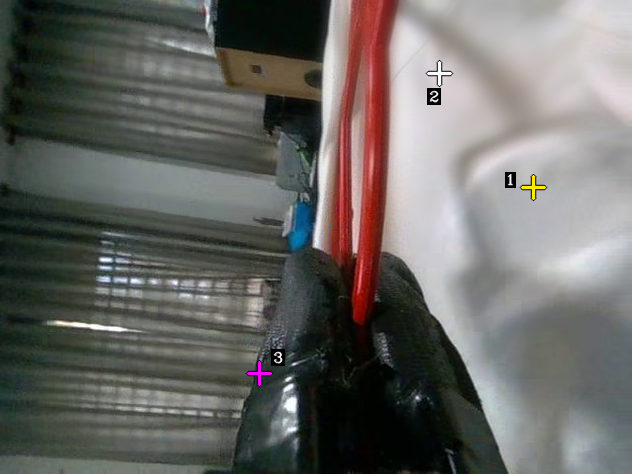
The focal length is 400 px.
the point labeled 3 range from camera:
0.061 m
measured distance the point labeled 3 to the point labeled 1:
0.137 m
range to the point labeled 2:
0.232 m
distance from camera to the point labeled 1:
0.153 m
